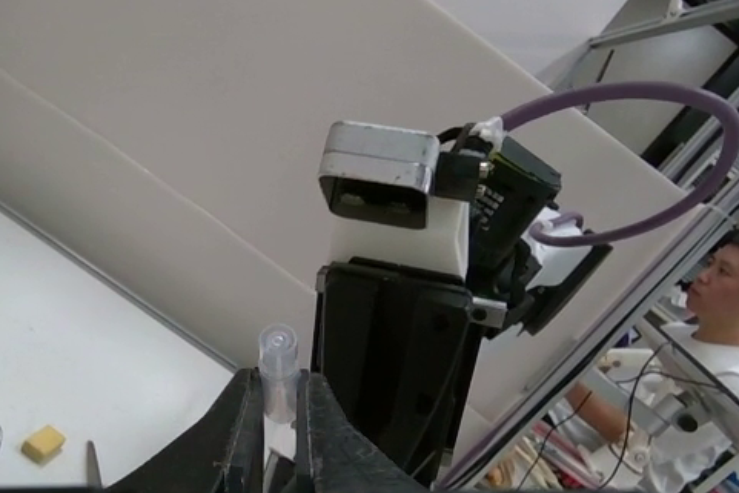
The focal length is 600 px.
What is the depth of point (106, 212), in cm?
86.9
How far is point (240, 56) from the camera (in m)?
0.77
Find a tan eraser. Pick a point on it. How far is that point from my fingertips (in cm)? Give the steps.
Where the fingertips would meet: at (284, 381), depth ≈ 14.9 cm
Tan eraser: at (43, 444), depth ≈ 52.8 cm
Forward = object depth - fingertip depth = 52.8 - 14.9 = 37.9 cm
Right of the fingertips ≈ -22.8 cm
Down from the fingertips ≈ 9.8 cm
Distance = √(forward² + right² + down²) = √(37.9² + (-22.8)² + 9.8²) = 45.3 cm
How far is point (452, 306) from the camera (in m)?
0.23
